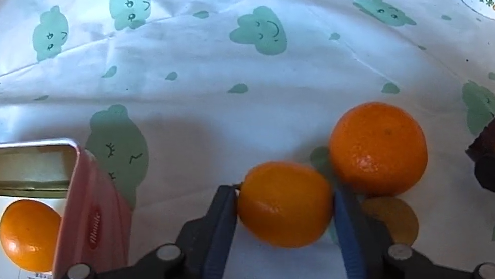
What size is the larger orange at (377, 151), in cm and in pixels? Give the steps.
Real size ≈ 4.4 cm
Edge pixels: (376, 101), (379, 197)
Size in the image = √((379 - 376)² + (197 - 101)²) = 96 px
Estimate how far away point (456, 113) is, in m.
0.179
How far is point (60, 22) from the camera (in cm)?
23.9
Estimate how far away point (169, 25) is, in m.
0.249
